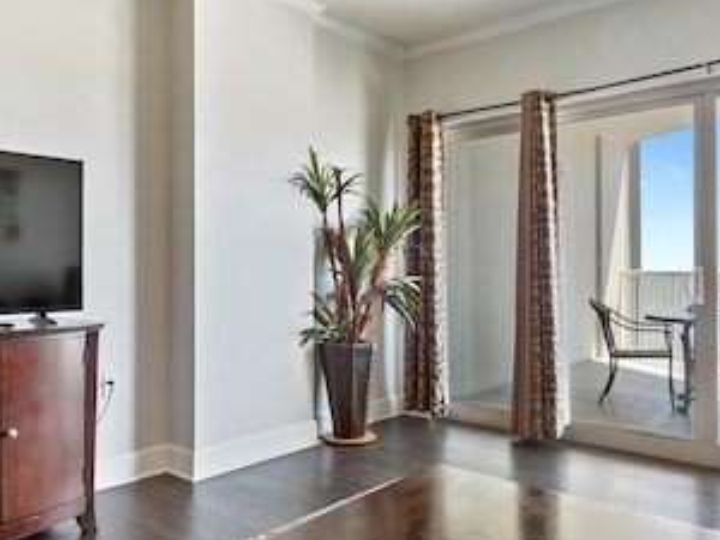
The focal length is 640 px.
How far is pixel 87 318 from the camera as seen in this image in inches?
131

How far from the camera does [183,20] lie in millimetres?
3574

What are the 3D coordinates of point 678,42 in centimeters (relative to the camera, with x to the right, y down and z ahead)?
(182, -129, 366)

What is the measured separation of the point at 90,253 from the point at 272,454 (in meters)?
1.52

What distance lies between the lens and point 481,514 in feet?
5.44

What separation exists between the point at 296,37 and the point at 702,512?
135 inches

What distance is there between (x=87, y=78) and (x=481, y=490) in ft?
9.17

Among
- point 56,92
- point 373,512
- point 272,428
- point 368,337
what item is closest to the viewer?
point 373,512

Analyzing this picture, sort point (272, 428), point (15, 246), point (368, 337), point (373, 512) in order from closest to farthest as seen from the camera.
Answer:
point (373, 512)
point (15, 246)
point (272, 428)
point (368, 337)

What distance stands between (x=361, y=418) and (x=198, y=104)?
83.3 inches

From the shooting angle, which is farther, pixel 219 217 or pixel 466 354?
pixel 466 354

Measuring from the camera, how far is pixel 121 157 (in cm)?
347

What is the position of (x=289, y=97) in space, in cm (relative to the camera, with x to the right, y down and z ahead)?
(-42, -105, 401)

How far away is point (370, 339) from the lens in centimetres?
436

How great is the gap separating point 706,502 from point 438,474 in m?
1.71

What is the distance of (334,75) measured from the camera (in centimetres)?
455

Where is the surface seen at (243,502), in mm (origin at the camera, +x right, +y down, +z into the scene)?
(-550, 1119, 3043)

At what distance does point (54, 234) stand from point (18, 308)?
354mm

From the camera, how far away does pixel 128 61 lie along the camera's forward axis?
11.5 ft

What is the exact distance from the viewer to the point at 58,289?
2.89 metres

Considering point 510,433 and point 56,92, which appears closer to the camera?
point 56,92

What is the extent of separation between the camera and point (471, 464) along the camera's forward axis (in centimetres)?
362

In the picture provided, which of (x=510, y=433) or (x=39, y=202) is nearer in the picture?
(x=39, y=202)
